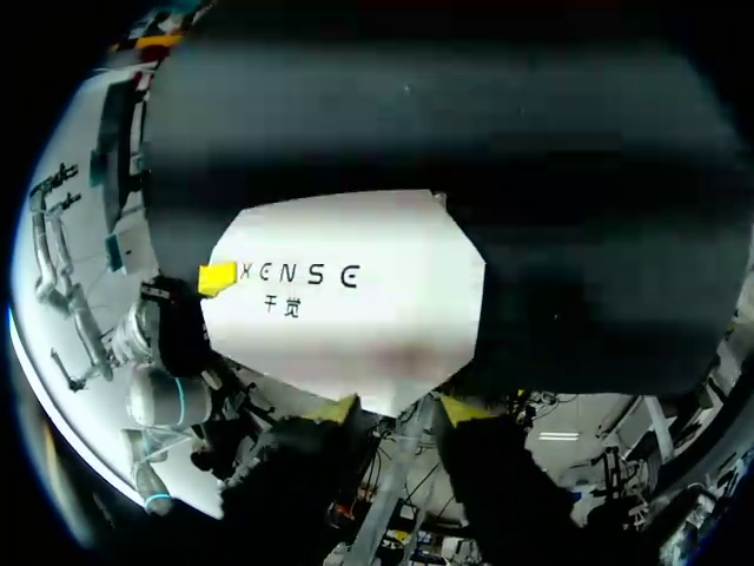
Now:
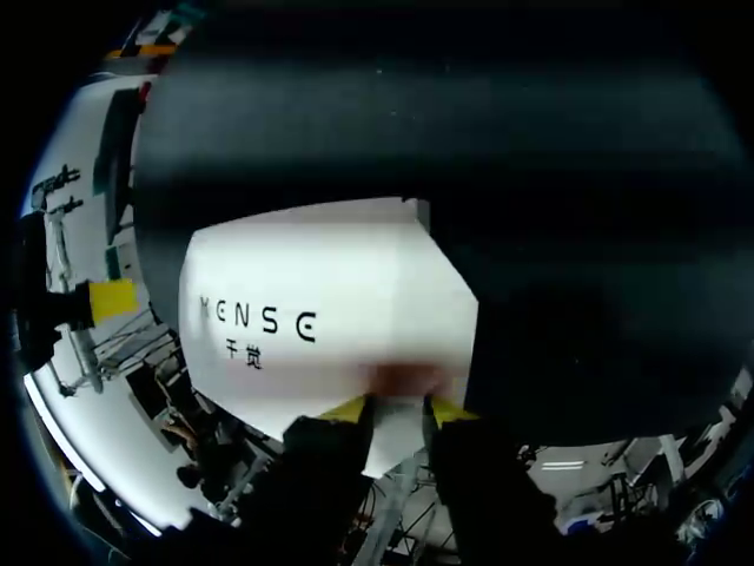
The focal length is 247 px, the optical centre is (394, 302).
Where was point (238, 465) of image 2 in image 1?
[244, 440]
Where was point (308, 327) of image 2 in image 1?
[351, 276]
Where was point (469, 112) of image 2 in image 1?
[475, 121]
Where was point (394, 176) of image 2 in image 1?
[417, 167]
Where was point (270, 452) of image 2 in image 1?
[276, 424]
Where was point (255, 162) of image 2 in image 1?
[291, 148]
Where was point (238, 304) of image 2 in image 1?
[285, 265]
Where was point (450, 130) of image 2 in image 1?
[460, 134]
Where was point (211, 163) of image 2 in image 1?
[242, 147]
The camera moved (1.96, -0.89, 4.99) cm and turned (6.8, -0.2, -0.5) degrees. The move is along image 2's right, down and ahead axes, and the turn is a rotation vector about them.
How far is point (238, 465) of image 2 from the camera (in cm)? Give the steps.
Match in image 1: (244, 440)
Lens distortion: too large to triangulate
Depth ≈ 230.5 cm
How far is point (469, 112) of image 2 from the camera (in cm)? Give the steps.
Match in image 1: (475, 121)
Lens distortion: too large to triangulate
Depth ≈ 10.5 cm
